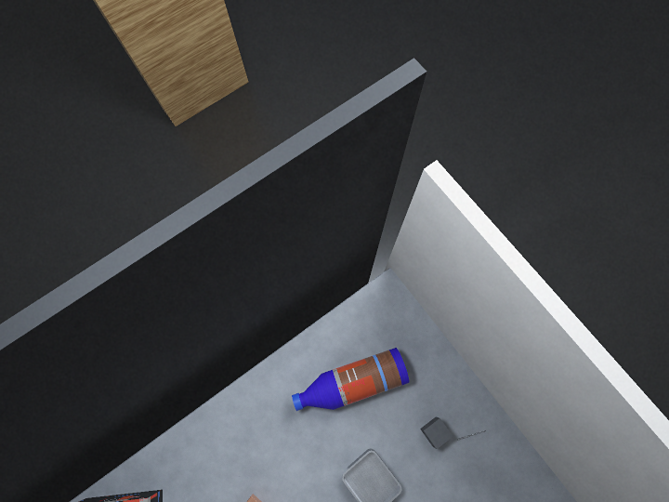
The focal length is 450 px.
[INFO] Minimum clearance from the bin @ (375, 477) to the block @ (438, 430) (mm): 89 mm
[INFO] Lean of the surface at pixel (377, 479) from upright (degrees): 90°
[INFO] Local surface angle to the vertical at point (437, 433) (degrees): 90°
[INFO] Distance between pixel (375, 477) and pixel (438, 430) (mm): 145 mm
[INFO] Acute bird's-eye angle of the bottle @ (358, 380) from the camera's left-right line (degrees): 19°
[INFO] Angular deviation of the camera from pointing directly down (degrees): 17°
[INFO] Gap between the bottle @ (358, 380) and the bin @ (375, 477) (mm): 89 mm
